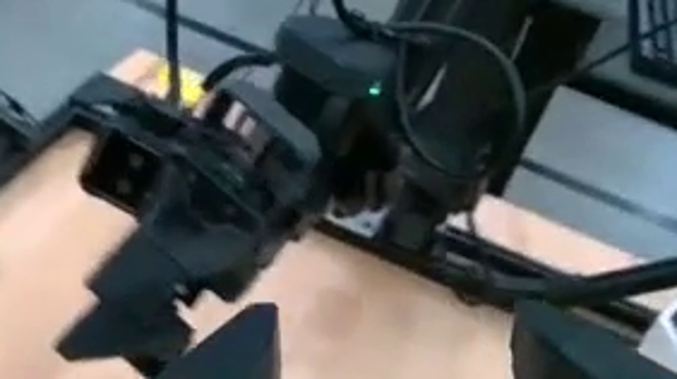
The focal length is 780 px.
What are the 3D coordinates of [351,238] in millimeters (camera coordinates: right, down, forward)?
(12, 49, 778)

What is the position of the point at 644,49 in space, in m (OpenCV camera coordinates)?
(0.452, -0.208, 1.160)

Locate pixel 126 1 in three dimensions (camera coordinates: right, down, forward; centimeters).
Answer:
(-76.9, -67.9, 278.4)

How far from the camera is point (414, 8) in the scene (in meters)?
0.513

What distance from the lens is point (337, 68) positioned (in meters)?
0.410

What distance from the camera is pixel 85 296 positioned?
2.091 ft

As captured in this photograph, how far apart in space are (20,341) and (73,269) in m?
0.086

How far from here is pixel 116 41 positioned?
8.442 feet

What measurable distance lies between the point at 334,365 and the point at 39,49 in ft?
6.809

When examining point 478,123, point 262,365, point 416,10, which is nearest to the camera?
point 262,365

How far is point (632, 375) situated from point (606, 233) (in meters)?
2.570

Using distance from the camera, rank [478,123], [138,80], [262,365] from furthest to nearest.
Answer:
[138,80], [478,123], [262,365]

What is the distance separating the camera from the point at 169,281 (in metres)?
0.329

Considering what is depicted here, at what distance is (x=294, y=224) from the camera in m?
0.423

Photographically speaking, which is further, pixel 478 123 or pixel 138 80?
pixel 138 80

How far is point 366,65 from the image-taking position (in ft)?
1.380

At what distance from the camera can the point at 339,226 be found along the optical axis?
0.774 meters

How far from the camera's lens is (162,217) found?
34.5 centimetres

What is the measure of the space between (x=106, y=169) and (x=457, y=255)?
460 mm

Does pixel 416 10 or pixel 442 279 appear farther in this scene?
pixel 442 279

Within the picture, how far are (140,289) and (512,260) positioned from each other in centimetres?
54.8

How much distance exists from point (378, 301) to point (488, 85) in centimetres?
22.7
